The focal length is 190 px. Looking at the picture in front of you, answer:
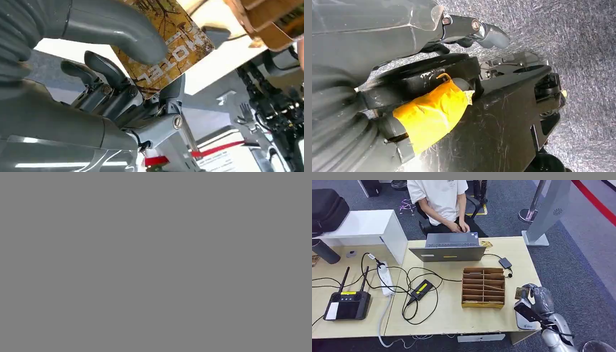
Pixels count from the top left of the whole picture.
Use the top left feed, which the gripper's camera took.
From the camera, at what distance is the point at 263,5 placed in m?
0.187

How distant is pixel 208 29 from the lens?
0.361 m

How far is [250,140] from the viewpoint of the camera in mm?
3191

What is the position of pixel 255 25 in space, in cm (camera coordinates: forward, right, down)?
(18.7, 10.5, -6.1)

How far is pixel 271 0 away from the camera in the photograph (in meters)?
0.183

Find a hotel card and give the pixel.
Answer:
[165, 34]

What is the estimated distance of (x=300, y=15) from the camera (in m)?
0.165

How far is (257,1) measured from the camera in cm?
16.6

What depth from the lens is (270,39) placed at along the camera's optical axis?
0.659 ft

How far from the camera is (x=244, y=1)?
172mm

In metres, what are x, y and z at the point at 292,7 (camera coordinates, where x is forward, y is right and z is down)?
(0.172, 0.134, -0.075)
